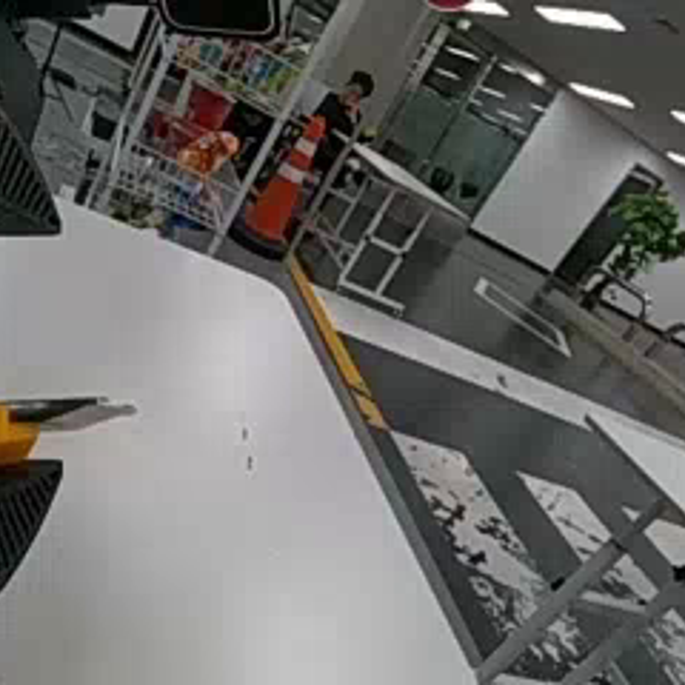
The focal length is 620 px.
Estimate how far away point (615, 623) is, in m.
2.06
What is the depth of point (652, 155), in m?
5.82
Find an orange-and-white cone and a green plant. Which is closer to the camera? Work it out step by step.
Orange-and-white cone: at (258, 235), depth ≈ 346.7 cm
Green plant: at (655, 244), depth ≈ 599.2 cm
Comparison: 346.7 < 599.2
Answer: orange-and-white cone
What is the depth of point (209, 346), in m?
0.64
